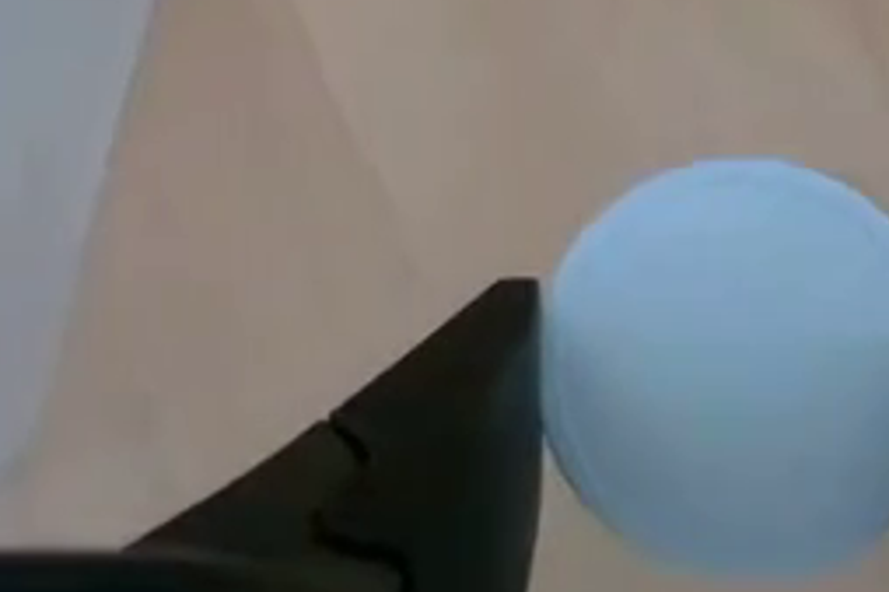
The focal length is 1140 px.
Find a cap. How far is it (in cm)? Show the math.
Location: (740, 355)
Edge pixels: (745, 159), (745, 576)
Span in pixels = 576 − 159 = 417 px
Real span ≈ 3.4 cm
Depth = focal length × real span ÷ span in pixels = 1140 × 3.4 ÷ 417 = 9.3 cm
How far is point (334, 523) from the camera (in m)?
0.061
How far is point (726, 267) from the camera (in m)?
0.095
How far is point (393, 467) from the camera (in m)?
0.068
